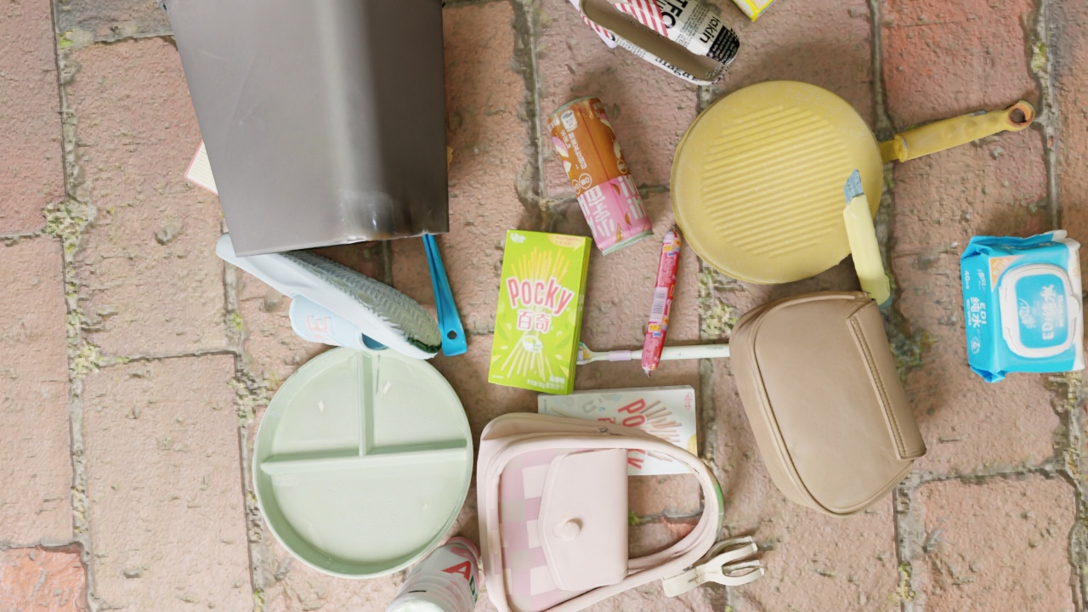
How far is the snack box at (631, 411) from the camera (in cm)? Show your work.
Opposite edges: (537, 412), (695, 404)
True size across the line of sight: about 15.9 cm
Size in pixels = sqrt((695 - 537)^2 + (412 - 404)^2) = 158 px
Focal length: about 780 px
Depth = focal length * true size / size in pixels = 780 * 15.9 / 158 = 78.5 cm
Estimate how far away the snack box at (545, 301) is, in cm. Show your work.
Opposite edges: (549, 232), (529, 389)
True size across the line of sight: about 15.7 cm
Size in pixels = sqrt((549 - 529)^2 + (389 - 232)^2) = 158 px
Depth = focal length * true size / size in pixels = 780 * 15.7 / 158 = 77.5 cm
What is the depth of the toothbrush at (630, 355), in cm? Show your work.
Opposite edges: (577, 353), (730, 353)
True size across the line of sight: about 15.3 cm
Size in pixels = 730 - 577 = 153 px
Depth = focal length * true size / size in pixels = 780 * 15.3 / 153 = 78.0 cm
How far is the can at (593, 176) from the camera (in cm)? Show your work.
Opposite edges: (568, 102), (629, 245)
True size across the line of sight: about 15.2 cm
Size in pixels = sqrt((629 - 568)^2 + (245 - 102)^2) = 155 px
Depth = focal length * true size / size in pixels = 780 * 15.2 / 155 = 76.5 cm
